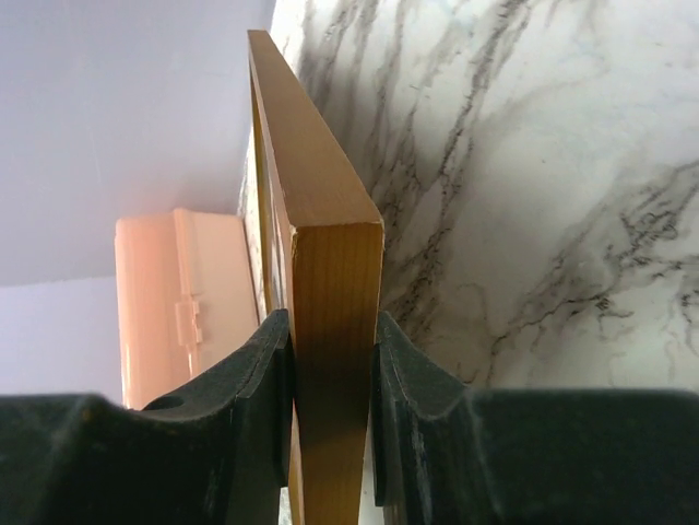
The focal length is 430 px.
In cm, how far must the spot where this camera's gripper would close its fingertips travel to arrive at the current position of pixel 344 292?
4.8

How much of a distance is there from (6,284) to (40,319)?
105 mm

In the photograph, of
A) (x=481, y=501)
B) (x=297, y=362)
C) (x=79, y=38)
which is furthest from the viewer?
(x=79, y=38)

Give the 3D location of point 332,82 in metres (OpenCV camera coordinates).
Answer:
(-0.018, -0.169, 0.396)

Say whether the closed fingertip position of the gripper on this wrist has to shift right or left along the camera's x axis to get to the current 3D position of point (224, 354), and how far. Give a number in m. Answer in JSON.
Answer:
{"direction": "left", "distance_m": 0.199}

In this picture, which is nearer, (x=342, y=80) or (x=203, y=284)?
(x=342, y=80)

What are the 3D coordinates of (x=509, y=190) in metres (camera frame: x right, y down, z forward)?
(0.078, -0.037, 0.213)

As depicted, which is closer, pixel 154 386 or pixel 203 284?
pixel 154 386

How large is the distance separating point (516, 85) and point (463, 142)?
1.71 inches

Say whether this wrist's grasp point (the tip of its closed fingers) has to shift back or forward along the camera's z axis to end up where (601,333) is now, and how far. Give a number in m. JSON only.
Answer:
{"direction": "forward", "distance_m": 0.024}

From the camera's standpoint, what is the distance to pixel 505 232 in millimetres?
217

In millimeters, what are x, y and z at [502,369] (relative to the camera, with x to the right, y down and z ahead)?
(79, 55, 225)

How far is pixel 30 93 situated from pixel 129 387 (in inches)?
16.85

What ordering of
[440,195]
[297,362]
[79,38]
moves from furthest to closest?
1. [79,38]
2. [440,195]
3. [297,362]

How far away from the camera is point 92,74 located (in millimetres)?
566

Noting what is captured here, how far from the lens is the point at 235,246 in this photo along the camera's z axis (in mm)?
766

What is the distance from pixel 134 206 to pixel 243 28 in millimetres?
395

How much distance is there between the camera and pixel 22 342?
81.3 centimetres

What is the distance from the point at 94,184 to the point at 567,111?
75.9 centimetres

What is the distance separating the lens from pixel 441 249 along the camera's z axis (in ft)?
0.87

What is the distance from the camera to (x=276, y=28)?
0.54 metres

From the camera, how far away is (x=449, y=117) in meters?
0.25

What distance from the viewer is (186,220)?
2.417ft

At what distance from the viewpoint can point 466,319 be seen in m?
0.25

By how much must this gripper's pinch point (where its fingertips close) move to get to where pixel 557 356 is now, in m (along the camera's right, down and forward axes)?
(0.099, 0.022, 0.044)

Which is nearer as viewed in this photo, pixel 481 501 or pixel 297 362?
pixel 481 501

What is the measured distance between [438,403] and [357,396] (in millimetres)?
52
